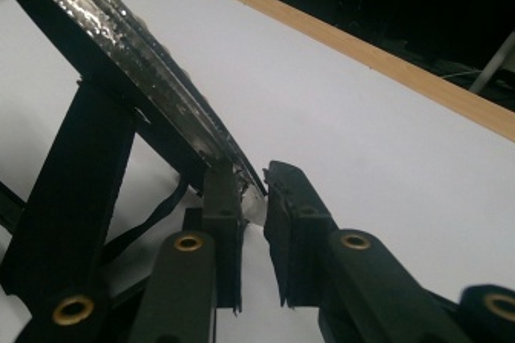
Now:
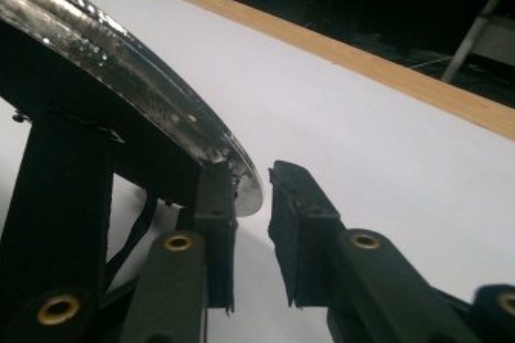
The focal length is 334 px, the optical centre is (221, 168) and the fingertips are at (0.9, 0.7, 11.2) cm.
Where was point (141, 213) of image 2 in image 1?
[171, 195]
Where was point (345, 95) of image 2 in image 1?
[380, 101]
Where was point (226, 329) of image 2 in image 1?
[233, 328]
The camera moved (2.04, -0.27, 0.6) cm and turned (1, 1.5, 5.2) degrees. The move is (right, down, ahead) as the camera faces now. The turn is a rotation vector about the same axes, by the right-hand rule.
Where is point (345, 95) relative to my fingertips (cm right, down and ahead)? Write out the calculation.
In image 1: (380, 101)
Lens distortion: small
Corrected for the turn = (380, 101) rotated by (-1, -1.5, -5.2) degrees = (363, 94)
Shift in x = 363 − 345 = 18 px
Pixels from centre = 363 − 221 = 142 px
Depth = (focal length × move right − pixels from centre × move ahead) ÷ shift = (334 × 2.04 − 142 × 0.6) ÷ 18 = (681.36 − 85.2) ÷ 18 = 596.16 ÷ 18 = 33.1 cm
Right of the camera = (x − centre x) × depth ÷ focal length = (345 − 221) × 33.1 ÷ 334 = 12.3 cm
Down from the camera = (y − centre y) × depth ÷ focal length = (95 − 168) × 33.1 ÷ 334 = -7.2 cm
Offset = (right, down, depth) − fingertips = (12.3, -7.2, 33.1) − (0.9, 0.7, 11.2) = (11.4, -7.9, 21.9) cm
Is that point where the fingertips would close? no
